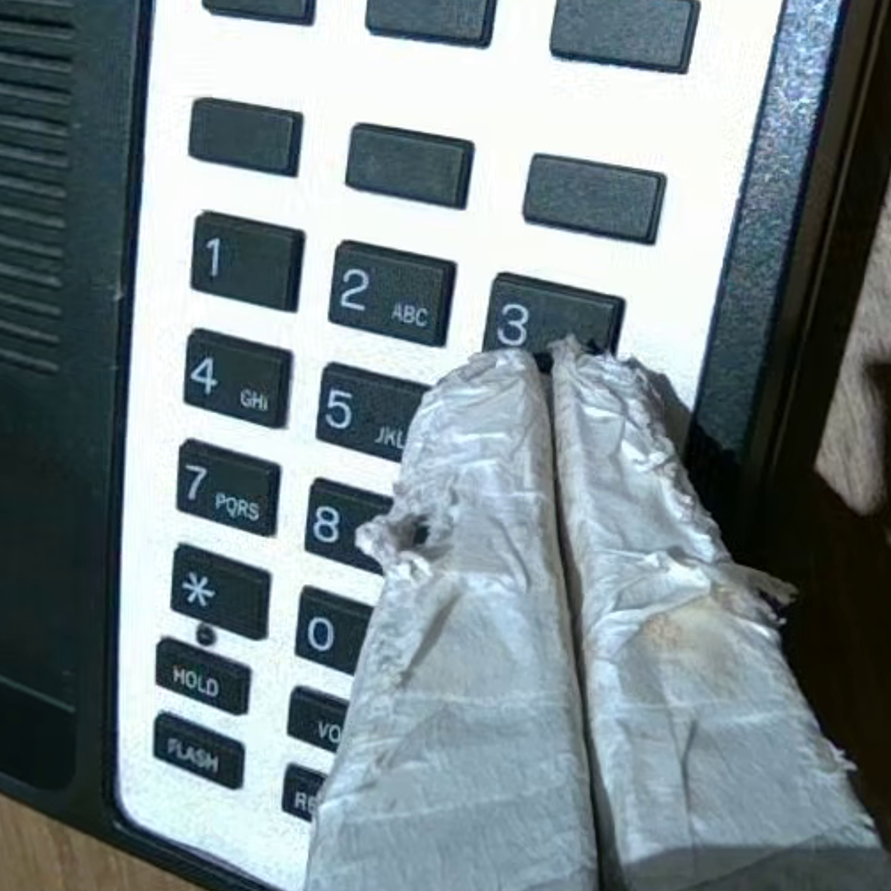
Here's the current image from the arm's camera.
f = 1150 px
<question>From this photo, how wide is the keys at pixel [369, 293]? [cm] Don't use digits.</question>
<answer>one centimetre</answer>
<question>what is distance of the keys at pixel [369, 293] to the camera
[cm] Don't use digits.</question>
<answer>fourteen centimetres</answer>
